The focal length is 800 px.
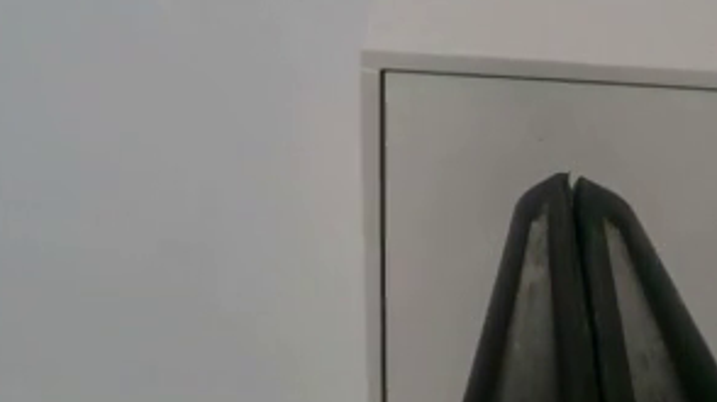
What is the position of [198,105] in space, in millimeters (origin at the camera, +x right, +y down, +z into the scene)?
(-140, -85, 768)

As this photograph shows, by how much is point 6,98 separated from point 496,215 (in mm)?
524

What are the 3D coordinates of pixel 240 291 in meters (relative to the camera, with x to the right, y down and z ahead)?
(-0.126, 0.100, 0.913)

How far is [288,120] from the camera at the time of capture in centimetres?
76.6

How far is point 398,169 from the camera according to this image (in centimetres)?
42.4

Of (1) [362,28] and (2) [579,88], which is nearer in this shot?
(2) [579,88]

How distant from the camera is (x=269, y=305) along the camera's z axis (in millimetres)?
923

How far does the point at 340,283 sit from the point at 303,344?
113 mm

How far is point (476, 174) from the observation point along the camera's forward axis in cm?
42.5

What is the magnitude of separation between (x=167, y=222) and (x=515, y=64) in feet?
1.809

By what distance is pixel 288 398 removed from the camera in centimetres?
102.8

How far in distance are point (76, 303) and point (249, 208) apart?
0.252 metres

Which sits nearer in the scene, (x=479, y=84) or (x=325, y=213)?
(x=479, y=84)

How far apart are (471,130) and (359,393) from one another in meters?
0.670

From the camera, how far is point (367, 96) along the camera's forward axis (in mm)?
394

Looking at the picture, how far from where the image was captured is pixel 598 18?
0.423m

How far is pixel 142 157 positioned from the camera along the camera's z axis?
811 millimetres

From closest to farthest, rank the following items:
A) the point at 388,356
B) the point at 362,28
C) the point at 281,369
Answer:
the point at 388,356
the point at 362,28
the point at 281,369

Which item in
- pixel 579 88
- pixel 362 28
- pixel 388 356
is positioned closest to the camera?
pixel 579 88

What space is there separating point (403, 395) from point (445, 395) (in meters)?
0.028

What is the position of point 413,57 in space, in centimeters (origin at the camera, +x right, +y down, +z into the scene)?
(2.7, -6.8, 38.5)

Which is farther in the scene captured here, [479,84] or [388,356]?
[388,356]

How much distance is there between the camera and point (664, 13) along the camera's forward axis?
428mm
